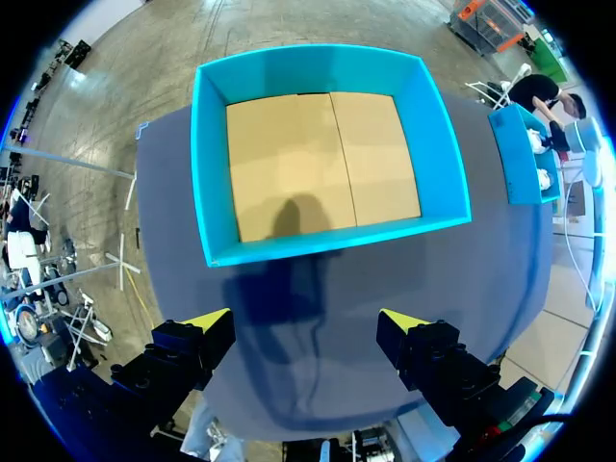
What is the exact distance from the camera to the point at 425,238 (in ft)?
1.241

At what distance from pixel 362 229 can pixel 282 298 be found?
0.638 ft

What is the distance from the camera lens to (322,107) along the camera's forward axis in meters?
0.342

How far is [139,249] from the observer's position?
3.579 ft

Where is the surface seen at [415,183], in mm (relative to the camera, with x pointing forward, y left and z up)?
(364, -222, 106)

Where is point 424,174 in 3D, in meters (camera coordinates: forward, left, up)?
(0.328, -0.225, 0.115)

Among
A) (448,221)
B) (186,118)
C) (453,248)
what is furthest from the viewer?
(453,248)

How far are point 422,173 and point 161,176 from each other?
528mm

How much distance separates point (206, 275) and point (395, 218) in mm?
380

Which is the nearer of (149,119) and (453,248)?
(453,248)

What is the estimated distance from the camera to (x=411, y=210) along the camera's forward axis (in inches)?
14.44

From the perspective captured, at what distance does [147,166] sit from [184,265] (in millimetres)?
239

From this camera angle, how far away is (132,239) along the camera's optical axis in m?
1.086

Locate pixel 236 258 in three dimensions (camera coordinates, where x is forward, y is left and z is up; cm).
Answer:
(21.8, 7.8, -2.6)

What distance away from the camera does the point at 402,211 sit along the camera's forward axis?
36.6cm

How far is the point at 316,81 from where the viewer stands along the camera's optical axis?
11.76 inches

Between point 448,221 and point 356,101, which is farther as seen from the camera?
point 356,101

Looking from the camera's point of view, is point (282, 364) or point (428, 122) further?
point (282, 364)

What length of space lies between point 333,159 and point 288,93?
16.5cm

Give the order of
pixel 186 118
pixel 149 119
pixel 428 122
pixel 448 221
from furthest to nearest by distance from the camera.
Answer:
pixel 149 119 → pixel 186 118 → pixel 428 122 → pixel 448 221

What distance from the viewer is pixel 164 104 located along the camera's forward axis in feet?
3.364

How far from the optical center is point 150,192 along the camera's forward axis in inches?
13.20

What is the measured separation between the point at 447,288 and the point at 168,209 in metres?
0.642
